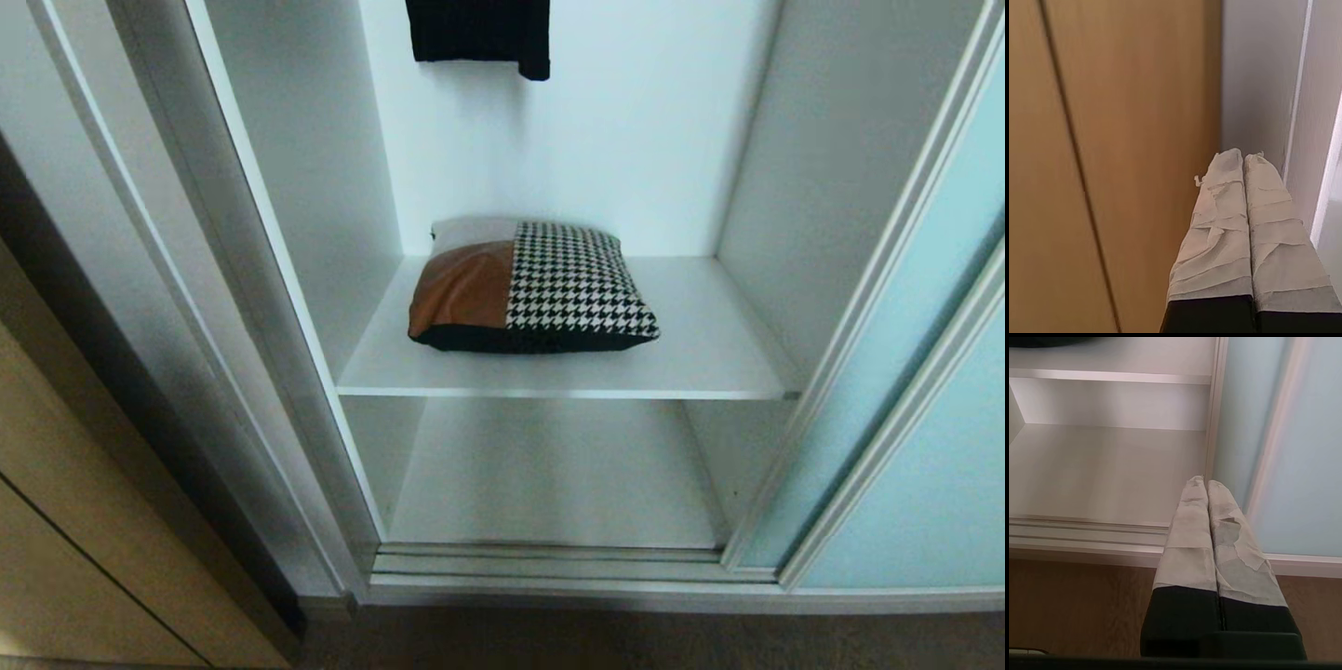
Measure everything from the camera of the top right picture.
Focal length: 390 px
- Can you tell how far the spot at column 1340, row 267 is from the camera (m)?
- around 0.974 m
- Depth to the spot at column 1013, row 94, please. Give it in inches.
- around 17.0 in
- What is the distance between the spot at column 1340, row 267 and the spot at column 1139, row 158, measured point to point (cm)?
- around 77.2 cm
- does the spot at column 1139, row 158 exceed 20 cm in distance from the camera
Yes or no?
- yes
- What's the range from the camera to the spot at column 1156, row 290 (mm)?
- around 538 mm
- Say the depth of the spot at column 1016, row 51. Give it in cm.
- around 39.9 cm
